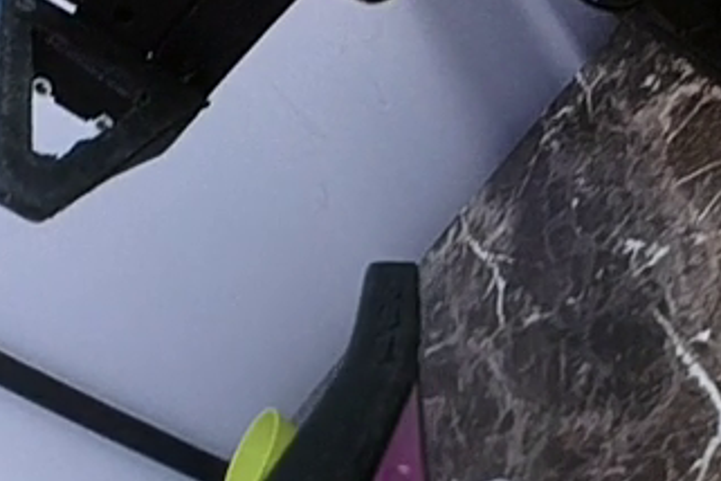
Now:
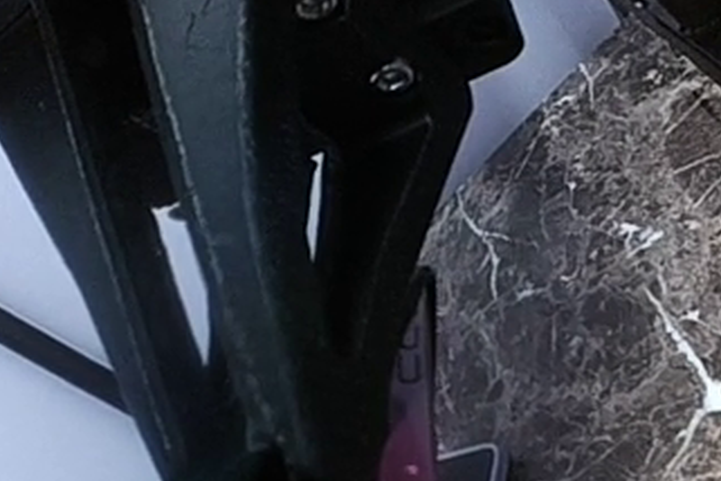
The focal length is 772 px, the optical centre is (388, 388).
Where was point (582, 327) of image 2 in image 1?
[591, 352]
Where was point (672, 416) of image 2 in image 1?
[686, 446]
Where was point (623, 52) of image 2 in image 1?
[619, 59]
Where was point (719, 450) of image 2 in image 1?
out of view
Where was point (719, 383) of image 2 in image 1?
out of view
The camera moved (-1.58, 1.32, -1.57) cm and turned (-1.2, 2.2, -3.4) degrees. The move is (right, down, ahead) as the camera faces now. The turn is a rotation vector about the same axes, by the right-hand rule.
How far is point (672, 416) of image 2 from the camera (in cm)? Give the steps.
Match in image 1: (686, 446)
Lens distortion: too large to triangulate
Depth ≈ 36.2 cm
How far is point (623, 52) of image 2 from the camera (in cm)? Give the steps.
Match in image 1: (619, 59)
Lens distortion: too large to triangulate
Depth ≈ 57.6 cm
